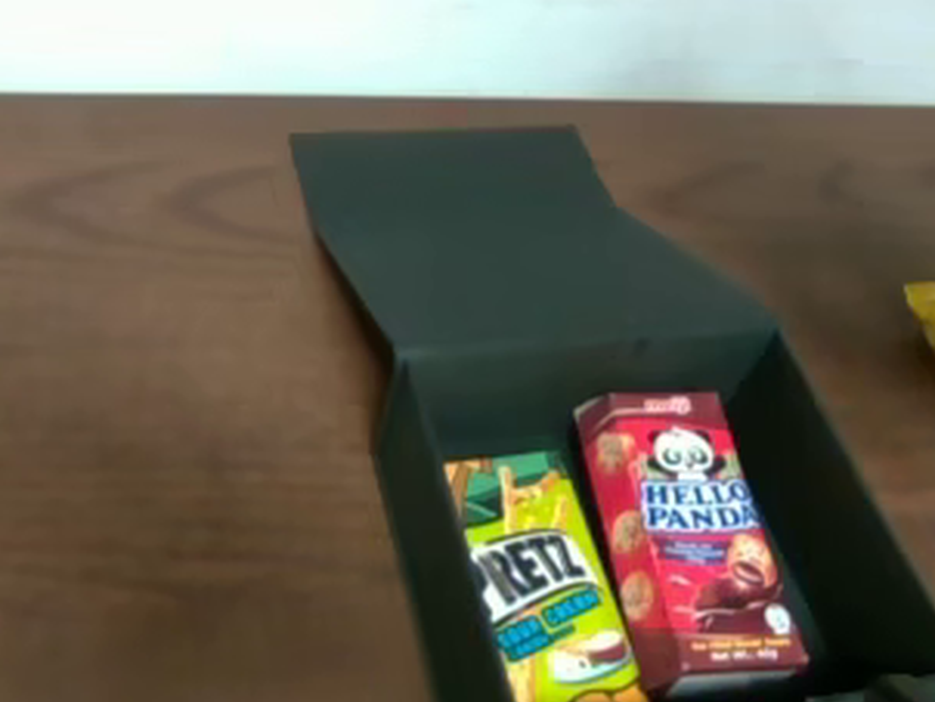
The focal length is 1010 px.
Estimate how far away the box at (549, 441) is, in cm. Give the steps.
Real size ~ 21.2 cm
Opposite edges: (381, 485), (804, 377)
Size in the image = sqrt((804 - 381)**2 + (485 - 377)**2) = 437 px
Depth = focal length * real size / size in the image = 1010 * 21.2 / 437 = 49.0 cm
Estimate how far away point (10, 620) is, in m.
0.431
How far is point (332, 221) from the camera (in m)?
0.600
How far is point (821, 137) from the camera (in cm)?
73.7
